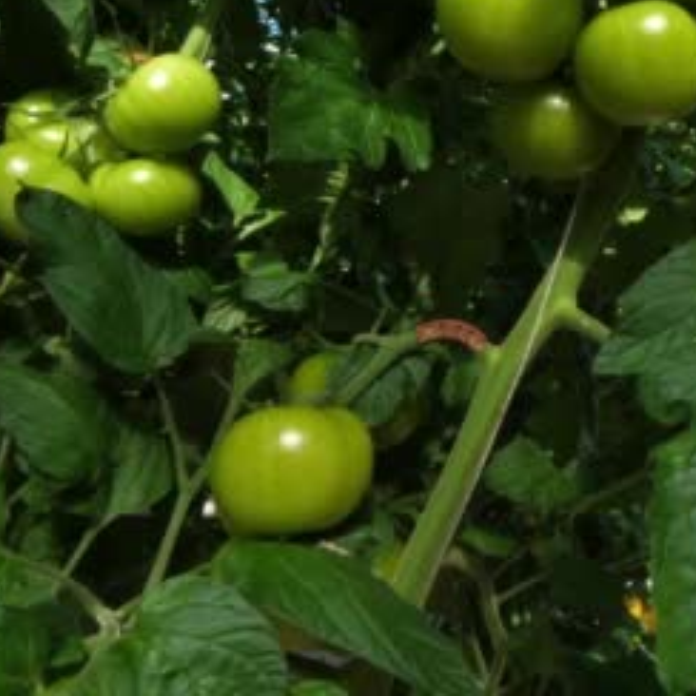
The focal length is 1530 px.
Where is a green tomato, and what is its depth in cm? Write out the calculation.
Position in the image: (292, 472)
Opposite edges: (212, 494), (372, 446)
Size in pixels = sqrt((372 - 212)^2 + (494 - 446)^2) = 167 px
True size ≈ 7.0 cm
Depth = focal length * true size / size in pixels = 1530 * 7.0 / 167 = 64.1 cm
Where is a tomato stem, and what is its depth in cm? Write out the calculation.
Position in the image: (512, 369)
Opposite edges: (403, 597), (631, 141)
Size in pixels = sqrt((631 - 403)^2 + (597 - 141)^2) = 510 px
True size ≈ 21.6 cm
Depth = focal length * true size / size in pixels = 1530 * 21.6 / 510 = 64.8 cm
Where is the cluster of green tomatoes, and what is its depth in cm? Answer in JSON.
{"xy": [549, 7], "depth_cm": 64.1}
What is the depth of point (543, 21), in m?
0.64
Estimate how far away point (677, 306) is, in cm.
58.6
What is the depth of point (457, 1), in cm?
63.8
